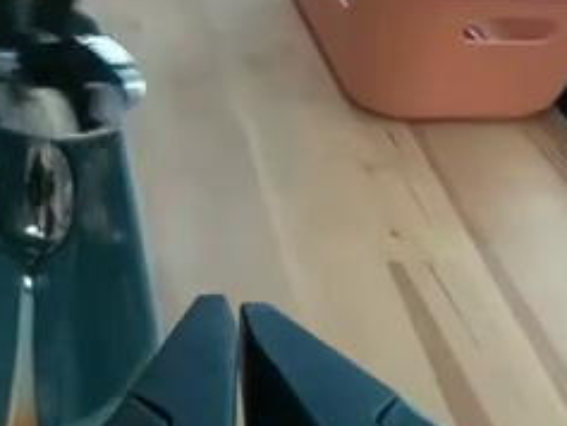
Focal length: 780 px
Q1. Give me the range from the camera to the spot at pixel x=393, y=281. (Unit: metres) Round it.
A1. 0.33 m from the camera.

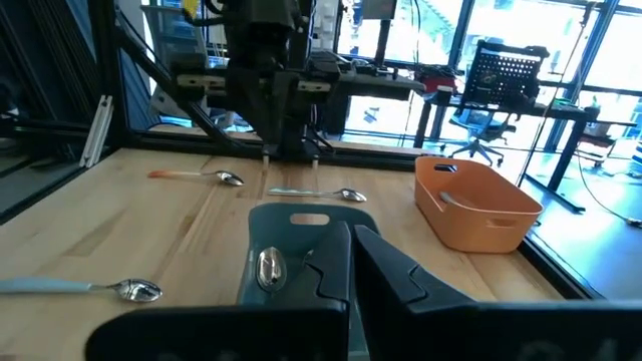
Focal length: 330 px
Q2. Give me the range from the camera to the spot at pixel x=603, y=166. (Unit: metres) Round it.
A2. 3.59 m from the camera.

